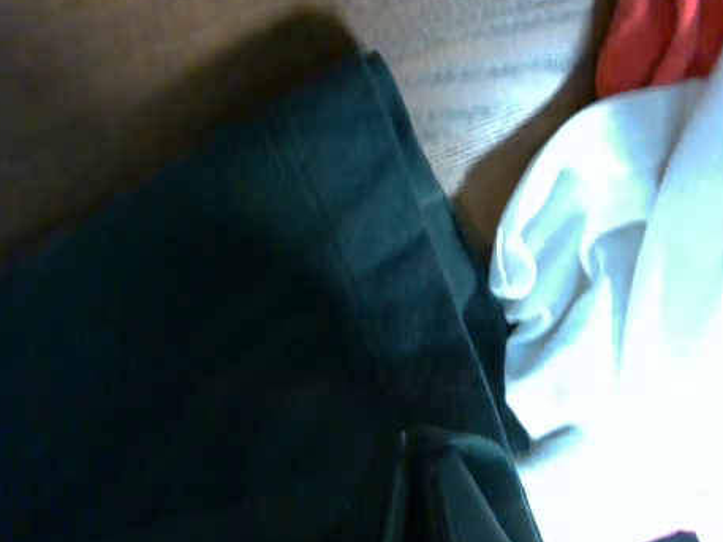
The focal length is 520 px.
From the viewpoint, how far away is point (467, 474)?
75mm

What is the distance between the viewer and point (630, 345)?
0.143 m

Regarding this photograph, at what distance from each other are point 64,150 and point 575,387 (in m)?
0.155

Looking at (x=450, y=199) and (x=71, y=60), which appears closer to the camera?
(x=71, y=60)

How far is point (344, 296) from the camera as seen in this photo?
0.141 meters

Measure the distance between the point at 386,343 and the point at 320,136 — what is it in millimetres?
58

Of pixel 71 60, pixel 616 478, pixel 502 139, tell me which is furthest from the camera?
pixel 616 478

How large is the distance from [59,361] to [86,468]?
3.8cm

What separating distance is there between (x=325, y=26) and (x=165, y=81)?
4.0cm

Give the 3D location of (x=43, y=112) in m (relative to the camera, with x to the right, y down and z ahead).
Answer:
(-0.074, -0.037, 0.128)

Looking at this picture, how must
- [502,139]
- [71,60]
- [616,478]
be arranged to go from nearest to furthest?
1. [71,60]
2. [502,139]
3. [616,478]

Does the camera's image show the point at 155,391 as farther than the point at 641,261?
Yes

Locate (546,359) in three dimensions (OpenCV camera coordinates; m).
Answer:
(0.058, 0.028, 0.156)

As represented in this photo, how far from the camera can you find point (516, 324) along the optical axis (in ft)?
0.551

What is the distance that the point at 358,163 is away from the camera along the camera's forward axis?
131mm

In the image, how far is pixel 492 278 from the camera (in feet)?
0.532

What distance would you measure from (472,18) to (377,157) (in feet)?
0.135

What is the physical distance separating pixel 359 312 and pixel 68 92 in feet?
0.287

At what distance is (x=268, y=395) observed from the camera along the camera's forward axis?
0.508 ft

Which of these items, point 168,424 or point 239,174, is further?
point 168,424

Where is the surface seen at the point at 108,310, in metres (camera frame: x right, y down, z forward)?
(-0.069, 0.011, 0.149)

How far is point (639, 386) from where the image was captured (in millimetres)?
146

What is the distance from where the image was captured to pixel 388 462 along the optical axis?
7.9 centimetres
